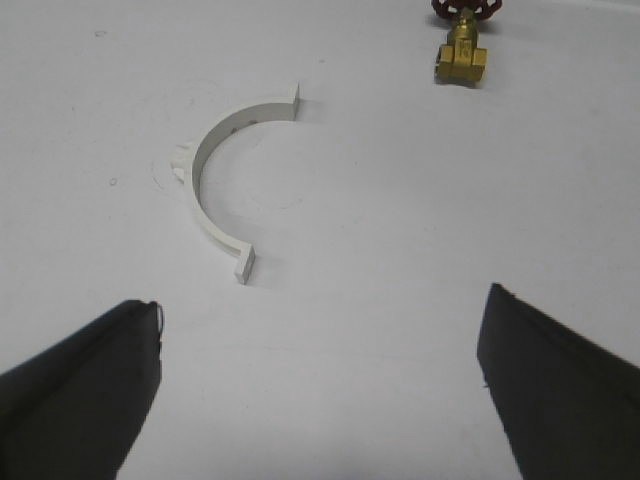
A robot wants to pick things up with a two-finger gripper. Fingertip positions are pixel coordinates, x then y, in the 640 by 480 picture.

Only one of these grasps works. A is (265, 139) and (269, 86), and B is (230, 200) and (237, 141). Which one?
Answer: A

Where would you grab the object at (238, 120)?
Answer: [[177, 157], [218, 165]]

